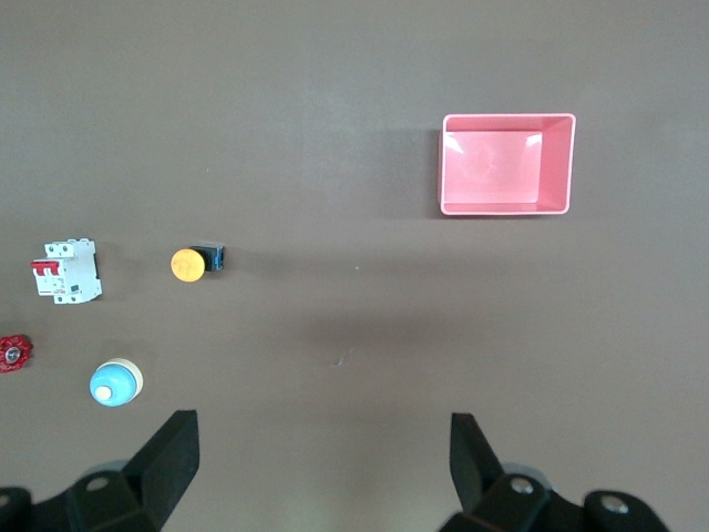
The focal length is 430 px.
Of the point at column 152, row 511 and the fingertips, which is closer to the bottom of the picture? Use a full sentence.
The point at column 152, row 511 is closer to the bottom edge than the fingertips.

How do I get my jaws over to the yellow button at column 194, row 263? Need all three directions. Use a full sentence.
In the end effector's own frame, reaching the yellow button at column 194, row 263 takes a move of 17.5 centimeters to the left, 2.6 centimeters up and 34.1 centimeters forward.

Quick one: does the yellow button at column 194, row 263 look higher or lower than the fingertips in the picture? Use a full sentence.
In the picture, the yellow button at column 194, row 263 appears higher than the fingertips.

